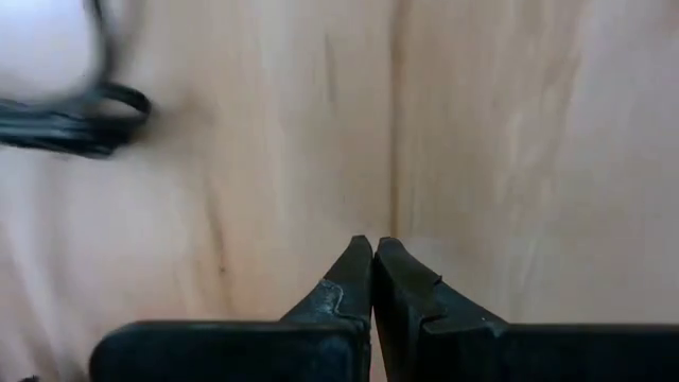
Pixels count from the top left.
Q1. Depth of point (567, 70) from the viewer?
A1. about 9.8 centimetres

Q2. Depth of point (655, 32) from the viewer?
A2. about 9.1 centimetres

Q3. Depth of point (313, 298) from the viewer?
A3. about 6.6 centimetres

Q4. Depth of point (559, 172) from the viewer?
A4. about 10.7 centimetres

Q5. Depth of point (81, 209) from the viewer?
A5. about 14.3 centimetres

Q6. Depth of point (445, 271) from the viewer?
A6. about 12.5 centimetres

